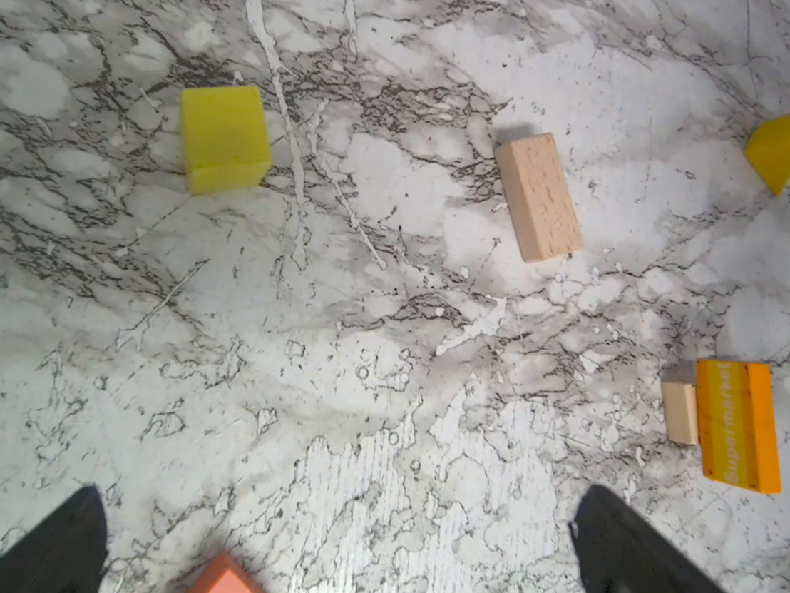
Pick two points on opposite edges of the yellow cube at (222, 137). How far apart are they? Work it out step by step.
True span ≈ 3.1 cm
Opposite edges: (183, 142), (267, 132)
Span in pixels = sqrt((267 - 183)^2 + (142 - 132)^2) = 85 px
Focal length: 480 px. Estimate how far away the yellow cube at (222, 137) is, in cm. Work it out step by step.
Depth = focal length * true span / span in pixels = 480 * 3.1 / 85 = 17.5 cm
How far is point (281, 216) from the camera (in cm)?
21.1
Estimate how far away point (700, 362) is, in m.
0.26
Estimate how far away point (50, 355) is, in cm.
17.4
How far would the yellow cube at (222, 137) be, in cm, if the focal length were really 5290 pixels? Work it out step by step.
Depth = focal length * true span / span in pixels = 5290 * 3.1 / 85 = 192.9 cm
